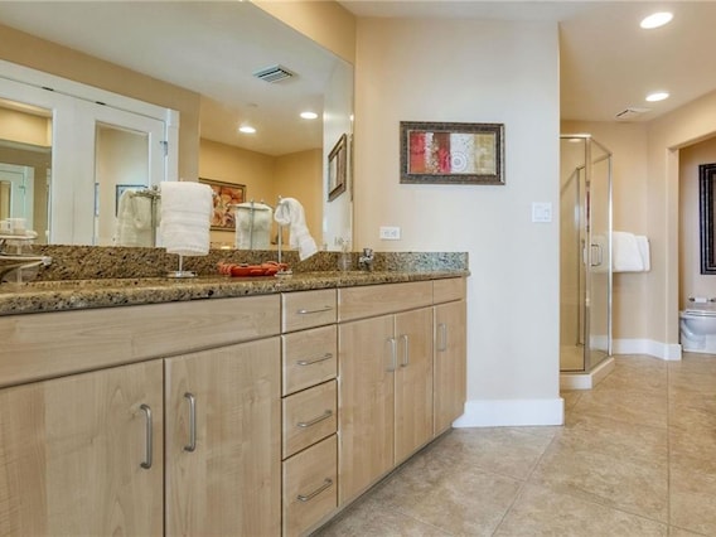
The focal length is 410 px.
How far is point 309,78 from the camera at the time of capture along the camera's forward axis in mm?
2120

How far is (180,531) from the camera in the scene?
3.19 feet

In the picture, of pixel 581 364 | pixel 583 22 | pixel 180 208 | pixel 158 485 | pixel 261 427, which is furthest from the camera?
pixel 581 364

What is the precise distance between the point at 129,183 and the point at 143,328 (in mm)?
779

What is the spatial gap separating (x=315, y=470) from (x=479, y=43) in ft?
7.77

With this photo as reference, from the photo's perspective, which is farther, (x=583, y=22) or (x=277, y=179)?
(x=583, y=22)

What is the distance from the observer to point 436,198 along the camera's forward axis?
2359 mm

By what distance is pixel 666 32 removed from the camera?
96.5 inches

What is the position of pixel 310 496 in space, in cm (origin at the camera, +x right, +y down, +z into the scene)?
(-15, 71, 129)

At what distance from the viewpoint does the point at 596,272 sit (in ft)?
11.6

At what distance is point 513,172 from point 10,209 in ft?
7.38

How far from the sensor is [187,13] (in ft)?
5.29

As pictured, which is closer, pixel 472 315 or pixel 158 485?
pixel 158 485

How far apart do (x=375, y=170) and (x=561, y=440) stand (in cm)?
178

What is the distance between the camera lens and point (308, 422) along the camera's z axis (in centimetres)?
128

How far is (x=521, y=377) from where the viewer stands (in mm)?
2364

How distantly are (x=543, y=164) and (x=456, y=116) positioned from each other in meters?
0.58

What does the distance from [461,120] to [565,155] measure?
1447mm

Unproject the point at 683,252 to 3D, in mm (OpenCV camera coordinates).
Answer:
(3563, -173, 4337)

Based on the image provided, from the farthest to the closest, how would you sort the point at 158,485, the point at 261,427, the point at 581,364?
the point at 581,364 > the point at 261,427 > the point at 158,485

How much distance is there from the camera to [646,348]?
4.01 meters

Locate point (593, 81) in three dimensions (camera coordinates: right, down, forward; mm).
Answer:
(1847, -1470, 3141)

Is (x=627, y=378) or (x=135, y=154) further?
(x=627, y=378)
